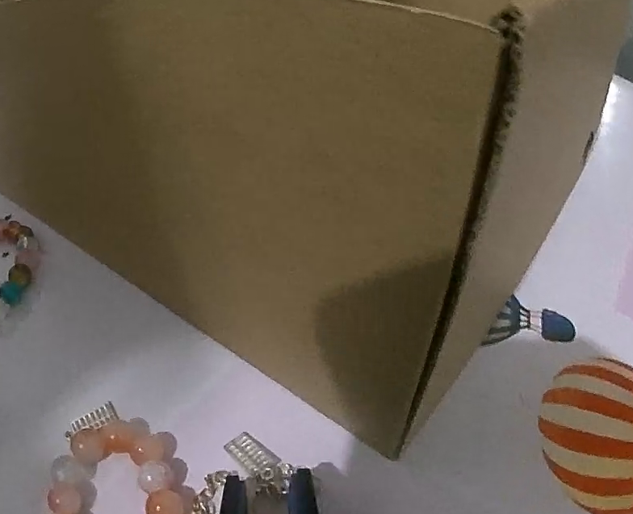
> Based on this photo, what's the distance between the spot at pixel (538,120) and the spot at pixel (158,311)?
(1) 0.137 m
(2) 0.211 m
1
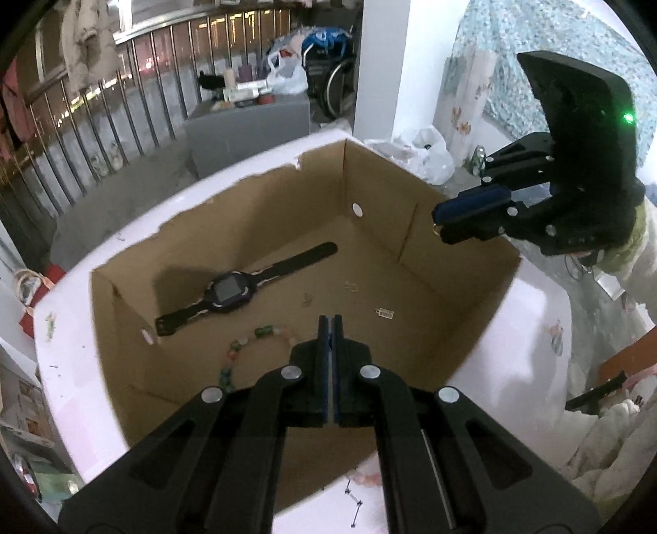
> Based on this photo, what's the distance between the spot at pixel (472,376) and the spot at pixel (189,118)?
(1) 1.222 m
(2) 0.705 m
1
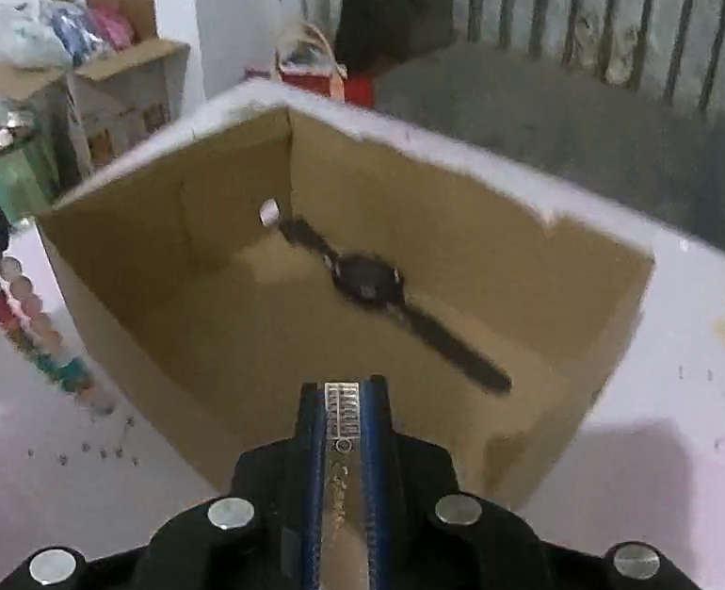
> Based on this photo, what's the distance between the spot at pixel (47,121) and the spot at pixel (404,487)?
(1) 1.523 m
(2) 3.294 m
1
